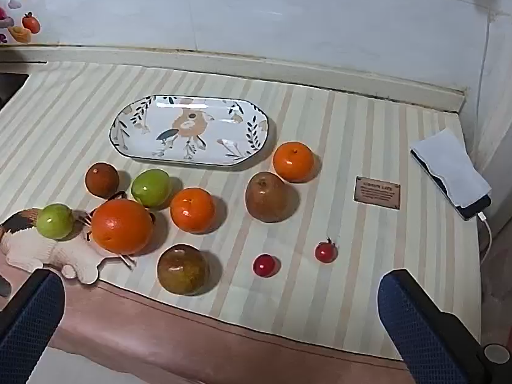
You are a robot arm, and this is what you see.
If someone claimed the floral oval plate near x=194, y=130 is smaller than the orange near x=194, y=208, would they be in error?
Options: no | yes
yes
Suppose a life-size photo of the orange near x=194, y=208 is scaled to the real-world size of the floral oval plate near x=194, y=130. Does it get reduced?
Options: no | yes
no
